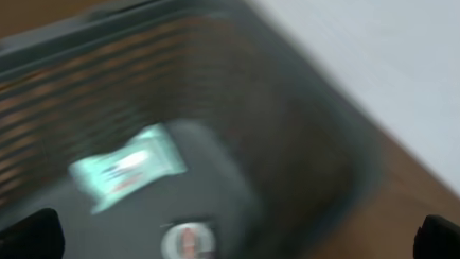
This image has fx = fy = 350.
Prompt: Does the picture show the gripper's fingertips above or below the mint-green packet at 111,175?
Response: Below

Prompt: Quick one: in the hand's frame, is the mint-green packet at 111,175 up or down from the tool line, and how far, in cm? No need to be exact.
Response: Down: 22 cm

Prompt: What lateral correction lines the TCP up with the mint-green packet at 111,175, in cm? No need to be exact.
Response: Left: 19 cm

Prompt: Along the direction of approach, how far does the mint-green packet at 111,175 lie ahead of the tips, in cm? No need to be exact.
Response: 32 cm

